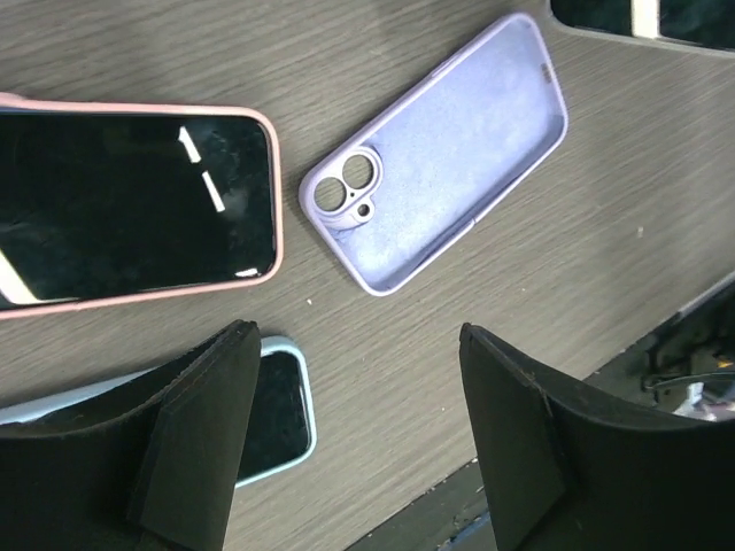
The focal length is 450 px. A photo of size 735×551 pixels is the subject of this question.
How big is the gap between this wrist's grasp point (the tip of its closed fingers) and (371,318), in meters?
0.10

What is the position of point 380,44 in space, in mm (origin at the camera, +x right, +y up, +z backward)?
(5, 107, -205)

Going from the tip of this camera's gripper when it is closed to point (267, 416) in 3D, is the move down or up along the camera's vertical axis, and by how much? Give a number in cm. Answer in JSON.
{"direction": "down", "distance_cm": 5.1}

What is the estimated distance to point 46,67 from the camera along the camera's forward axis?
0.515 feet

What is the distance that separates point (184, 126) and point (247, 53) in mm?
42

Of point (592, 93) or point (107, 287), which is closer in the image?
point (107, 287)

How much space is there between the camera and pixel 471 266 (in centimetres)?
26.7

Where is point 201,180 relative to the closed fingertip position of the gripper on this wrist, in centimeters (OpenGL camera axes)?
(-6.3, 5.7, -3.0)

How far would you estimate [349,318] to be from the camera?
0.24m

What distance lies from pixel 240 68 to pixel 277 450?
0.599ft

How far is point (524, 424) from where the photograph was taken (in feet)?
0.29

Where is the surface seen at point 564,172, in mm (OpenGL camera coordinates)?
(121, 65, -276)

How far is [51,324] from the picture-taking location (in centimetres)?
18.2

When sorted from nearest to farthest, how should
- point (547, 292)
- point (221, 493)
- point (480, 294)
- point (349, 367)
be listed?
point (221, 493), point (349, 367), point (480, 294), point (547, 292)

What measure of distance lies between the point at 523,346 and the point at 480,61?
18.2cm

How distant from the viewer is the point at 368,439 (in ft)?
0.89

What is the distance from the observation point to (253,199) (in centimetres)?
19.0

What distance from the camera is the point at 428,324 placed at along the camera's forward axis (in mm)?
266

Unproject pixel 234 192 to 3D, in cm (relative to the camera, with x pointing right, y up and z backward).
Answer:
(-5.5, 3.5, -18.6)

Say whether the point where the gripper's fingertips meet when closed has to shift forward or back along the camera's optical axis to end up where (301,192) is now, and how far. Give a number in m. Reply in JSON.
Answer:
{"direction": "forward", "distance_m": 0.055}

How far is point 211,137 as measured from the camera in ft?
0.58

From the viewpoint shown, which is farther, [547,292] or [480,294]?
[547,292]

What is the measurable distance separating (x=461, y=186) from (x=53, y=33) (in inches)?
7.35

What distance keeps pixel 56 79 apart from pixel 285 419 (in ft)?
0.57

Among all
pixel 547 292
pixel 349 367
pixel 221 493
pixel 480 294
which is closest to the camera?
pixel 221 493

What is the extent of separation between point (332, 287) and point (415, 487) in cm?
16.3

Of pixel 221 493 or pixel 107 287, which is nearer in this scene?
pixel 221 493
